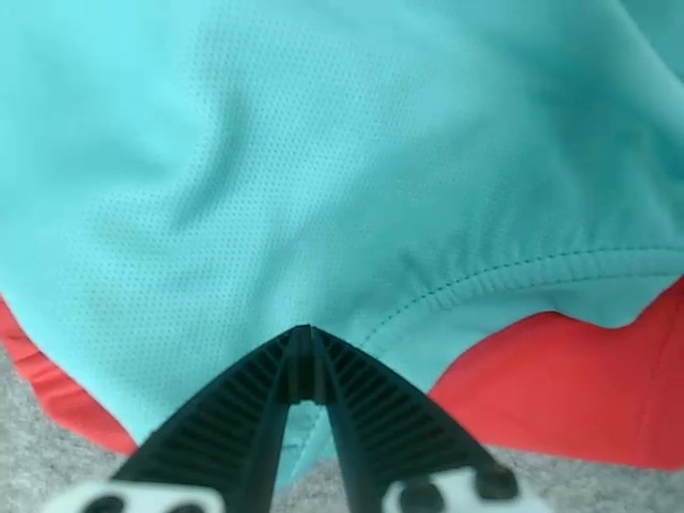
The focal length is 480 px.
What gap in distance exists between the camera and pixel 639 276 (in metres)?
0.133

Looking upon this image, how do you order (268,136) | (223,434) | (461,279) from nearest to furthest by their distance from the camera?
1. (223,434)
2. (268,136)
3. (461,279)

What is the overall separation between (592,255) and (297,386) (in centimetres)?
8.7

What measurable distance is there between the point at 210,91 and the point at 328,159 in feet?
0.107

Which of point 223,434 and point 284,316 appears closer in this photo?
point 223,434

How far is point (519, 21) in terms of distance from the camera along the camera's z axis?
112 mm

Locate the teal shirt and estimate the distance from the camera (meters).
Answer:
(322, 160), 0.123 meters

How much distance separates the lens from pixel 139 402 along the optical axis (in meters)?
0.116

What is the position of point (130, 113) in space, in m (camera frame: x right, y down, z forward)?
(-0.049, -0.034, 0.113)

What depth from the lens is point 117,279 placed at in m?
0.115

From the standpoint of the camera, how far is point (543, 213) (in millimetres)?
131

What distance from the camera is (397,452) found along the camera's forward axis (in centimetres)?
8.3

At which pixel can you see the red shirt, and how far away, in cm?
(556, 374), 15.5 cm

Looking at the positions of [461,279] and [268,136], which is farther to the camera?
[461,279]

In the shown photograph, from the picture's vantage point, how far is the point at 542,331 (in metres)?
0.152

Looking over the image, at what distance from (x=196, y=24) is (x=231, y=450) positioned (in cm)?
9.0

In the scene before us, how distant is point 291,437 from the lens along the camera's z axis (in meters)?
0.131

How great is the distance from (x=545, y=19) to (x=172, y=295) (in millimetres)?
109

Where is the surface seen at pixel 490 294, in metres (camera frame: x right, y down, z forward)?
(0.044, 0.011, 0.142)
